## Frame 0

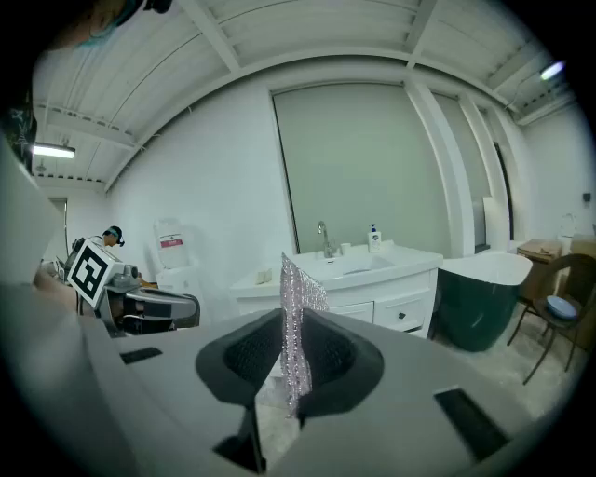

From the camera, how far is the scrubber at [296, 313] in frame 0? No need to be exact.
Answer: 103 mm.
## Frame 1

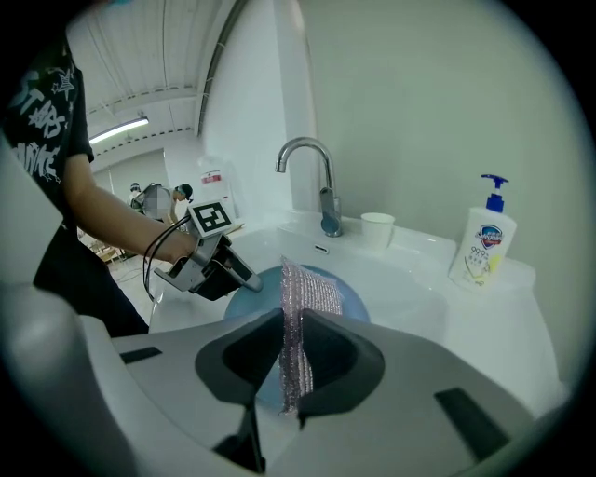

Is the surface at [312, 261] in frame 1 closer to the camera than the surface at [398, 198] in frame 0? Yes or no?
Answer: Yes.
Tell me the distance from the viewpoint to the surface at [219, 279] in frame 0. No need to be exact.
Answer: 1188 mm.
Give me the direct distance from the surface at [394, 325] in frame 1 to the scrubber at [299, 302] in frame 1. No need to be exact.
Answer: 256 mm.
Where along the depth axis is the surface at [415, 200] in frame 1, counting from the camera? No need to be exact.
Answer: 349 mm.
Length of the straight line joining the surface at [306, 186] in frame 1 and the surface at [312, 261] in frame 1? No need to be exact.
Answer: 372 mm.
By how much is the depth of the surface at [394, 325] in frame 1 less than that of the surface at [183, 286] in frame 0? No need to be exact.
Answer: 803 mm.
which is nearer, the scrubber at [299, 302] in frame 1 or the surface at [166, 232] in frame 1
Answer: The scrubber at [299, 302] in frame 1.
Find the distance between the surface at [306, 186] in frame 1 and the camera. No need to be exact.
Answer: 620 mm.
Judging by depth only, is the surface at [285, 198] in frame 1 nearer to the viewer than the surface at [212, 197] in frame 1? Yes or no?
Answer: Yes.
